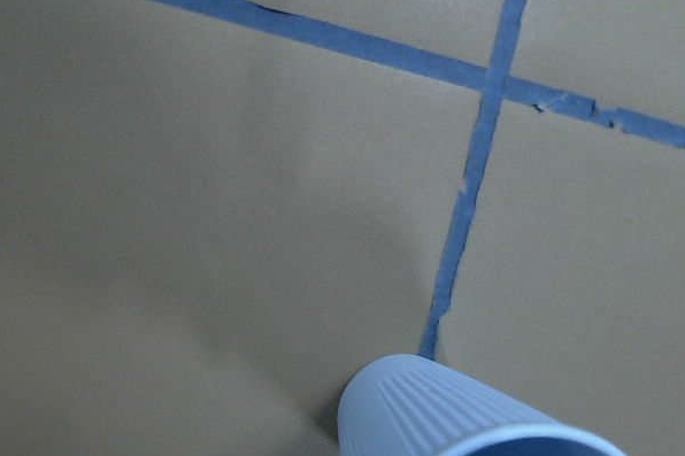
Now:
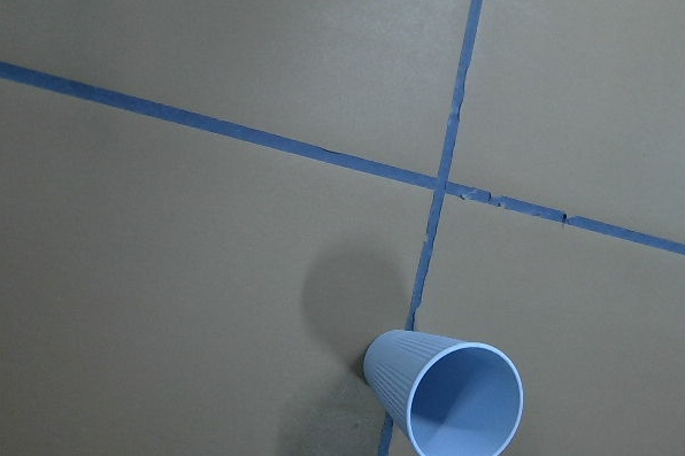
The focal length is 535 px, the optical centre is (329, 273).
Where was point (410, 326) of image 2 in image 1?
[429, 349]
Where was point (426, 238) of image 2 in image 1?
[465, 185]
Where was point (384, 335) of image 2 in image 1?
[375, 366]
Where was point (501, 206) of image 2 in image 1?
[616, 127]
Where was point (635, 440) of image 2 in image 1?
out of view
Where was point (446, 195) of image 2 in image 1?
[505, 103]
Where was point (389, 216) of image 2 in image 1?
[390, 141]
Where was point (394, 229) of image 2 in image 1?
[402, 166]
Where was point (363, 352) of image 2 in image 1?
[338, 391]
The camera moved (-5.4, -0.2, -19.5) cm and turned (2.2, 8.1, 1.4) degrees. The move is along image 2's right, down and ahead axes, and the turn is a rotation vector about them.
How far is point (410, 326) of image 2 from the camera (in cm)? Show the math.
In image 1: (429, 349)
Lens distortion: small
With the camera's turn undone = (429, 349) rotated by (-2.2, -8.1, -1.4) degrees = (355, 367)
Shift in x = 355 - 410 = -55 px
Pixels from centre = 355 - 329 = 26 px
Depth = (focal length · move right - pixels from centre · move ahead) / shift = (535 · (-5.4) - 26 · (-19.5)) / (-55) = (-2889 - (-507)) / (-55) = -2382 / (-55) = 43.3 cm
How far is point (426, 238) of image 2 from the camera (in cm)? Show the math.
In image 1: (465, 185)
Lens distortion: small
With the camera's turn undone = (465, 185) rotated by (-2.2, -8.1, -1.4) degrees = (384, 206)
Shift in x = 384 - 426 = -42 px
Pixels from centre = 384 - 329 = 55 px
Depth = (focal length · move right - pixels from centre · move ahead) / shift = (535 · (-5.4) - 55 · (-19.5)) / (-42) = (-2889 - (-1072.5)) / (-42) = -1816.5 / (-42) = 43.2 cm
